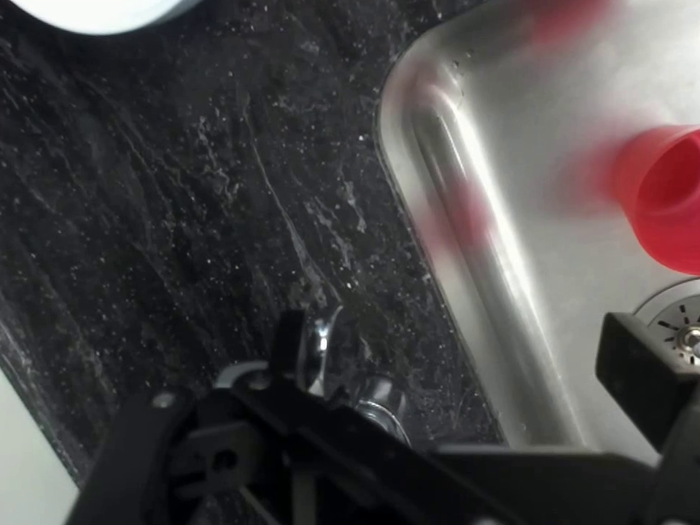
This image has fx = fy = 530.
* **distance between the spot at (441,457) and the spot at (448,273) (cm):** 24
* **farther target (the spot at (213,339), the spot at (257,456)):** spot at (213,339)
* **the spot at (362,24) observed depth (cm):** 22
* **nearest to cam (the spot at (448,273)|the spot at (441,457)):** spot at (441,457)
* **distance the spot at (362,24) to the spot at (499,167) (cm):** 16
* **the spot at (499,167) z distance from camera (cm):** 35
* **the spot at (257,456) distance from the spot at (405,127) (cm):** 24
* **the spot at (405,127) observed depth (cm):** 32
